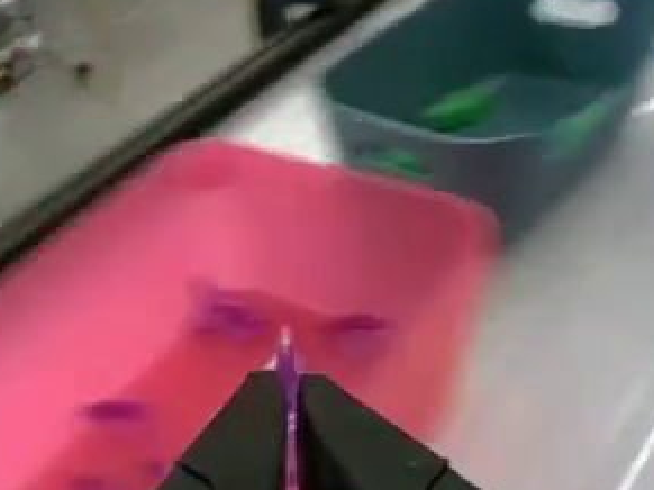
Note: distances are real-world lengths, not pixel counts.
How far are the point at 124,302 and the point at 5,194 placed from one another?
6.448 feet

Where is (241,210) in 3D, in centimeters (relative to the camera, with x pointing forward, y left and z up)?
(28.1, 3.4, 1.3)

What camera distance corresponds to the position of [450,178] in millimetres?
279

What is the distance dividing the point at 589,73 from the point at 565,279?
13.6cm

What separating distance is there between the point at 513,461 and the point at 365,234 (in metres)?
0.086

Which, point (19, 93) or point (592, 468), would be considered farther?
point (19, 93)

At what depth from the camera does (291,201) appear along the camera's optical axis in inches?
10.53

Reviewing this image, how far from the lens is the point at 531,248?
307mm

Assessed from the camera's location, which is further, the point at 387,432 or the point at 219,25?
the point at 219,25

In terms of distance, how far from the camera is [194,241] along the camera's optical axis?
0.282 m

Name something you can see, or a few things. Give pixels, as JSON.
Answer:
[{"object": "purple trinket", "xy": [284, 354]}]

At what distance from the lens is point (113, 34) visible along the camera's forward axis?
9.321 ft

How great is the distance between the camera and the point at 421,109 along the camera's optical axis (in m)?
0.378

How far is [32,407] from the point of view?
0.234 m

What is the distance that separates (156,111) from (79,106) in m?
0.305

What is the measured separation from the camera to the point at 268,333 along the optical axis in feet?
0.919

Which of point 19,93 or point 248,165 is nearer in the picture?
point 248,165

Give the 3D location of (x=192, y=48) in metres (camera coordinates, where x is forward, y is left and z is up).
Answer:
(2.633, 0.496, 0.712)
